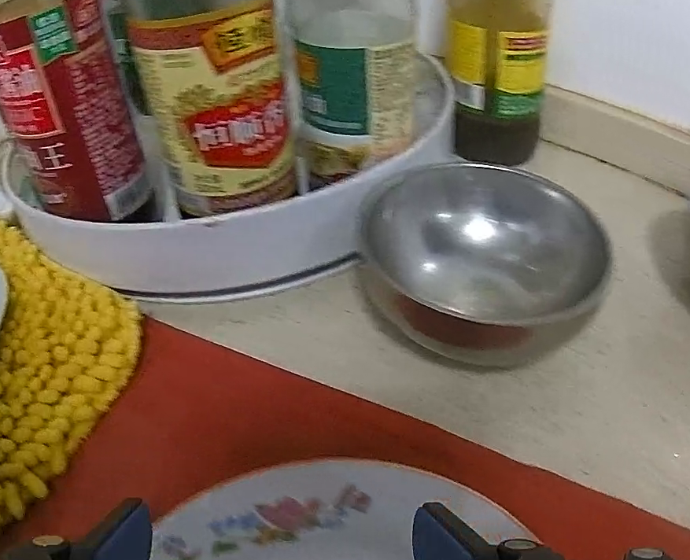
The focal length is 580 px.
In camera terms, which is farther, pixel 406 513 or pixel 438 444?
pixel 438 444

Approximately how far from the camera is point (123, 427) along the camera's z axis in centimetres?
24.4

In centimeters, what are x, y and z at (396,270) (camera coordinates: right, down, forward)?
(2.4, -0.4, 27.3)

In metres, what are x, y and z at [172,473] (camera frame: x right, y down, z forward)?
(-0.071, 0.079, 0.226)

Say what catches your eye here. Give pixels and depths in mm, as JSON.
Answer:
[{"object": "large bowl", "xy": [483, 261], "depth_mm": 286}, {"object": "white tray", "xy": [227, 258], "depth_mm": 278}]

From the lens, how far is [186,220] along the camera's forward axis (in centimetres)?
26.2

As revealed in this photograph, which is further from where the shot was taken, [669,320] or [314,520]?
[669,320]

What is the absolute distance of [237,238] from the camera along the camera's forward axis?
27.1cm

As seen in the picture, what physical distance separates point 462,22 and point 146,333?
0.263 meters

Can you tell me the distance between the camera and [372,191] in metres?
0.288

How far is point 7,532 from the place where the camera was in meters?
0.201

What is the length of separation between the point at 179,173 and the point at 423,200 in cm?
11.9

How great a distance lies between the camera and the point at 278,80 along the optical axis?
0.249m

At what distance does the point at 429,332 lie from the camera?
0.236 m

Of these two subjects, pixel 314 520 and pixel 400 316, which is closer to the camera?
pixel 314 520

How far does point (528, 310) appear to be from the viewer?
10.31 inches

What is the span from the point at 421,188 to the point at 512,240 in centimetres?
5.2

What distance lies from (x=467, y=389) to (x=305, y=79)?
16.4cm
